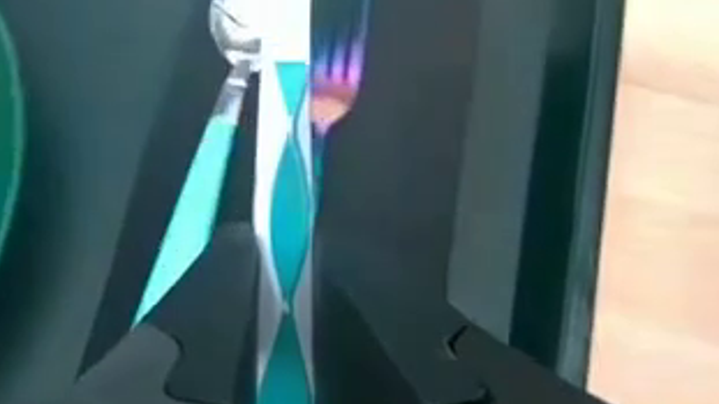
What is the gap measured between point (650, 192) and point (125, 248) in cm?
19.6

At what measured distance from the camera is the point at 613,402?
27.7 cm

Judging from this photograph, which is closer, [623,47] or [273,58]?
[273,58]

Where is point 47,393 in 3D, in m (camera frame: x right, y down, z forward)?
(-0.112, 0.070, 0.258)

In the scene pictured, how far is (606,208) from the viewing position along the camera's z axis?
30.0 cm

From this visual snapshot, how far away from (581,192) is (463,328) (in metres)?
0.211

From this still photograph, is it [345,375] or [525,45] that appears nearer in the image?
[345,375]

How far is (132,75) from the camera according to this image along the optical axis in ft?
0.978

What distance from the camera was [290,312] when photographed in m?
0.098

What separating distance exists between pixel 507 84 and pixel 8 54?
190 millimetres

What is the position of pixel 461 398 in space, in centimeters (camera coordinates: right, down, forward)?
(0.8, 1.6, 6.5)

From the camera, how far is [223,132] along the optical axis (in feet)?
0.943

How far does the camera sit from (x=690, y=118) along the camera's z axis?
0.311 meters

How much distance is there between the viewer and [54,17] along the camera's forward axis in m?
0.303

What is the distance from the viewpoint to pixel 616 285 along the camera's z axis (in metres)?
0.291

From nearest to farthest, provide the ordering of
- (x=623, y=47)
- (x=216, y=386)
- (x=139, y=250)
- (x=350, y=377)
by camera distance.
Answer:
(x=216, y=386) < (x=350, y=377) < (x=139, y=250) < (x=623, y=47)
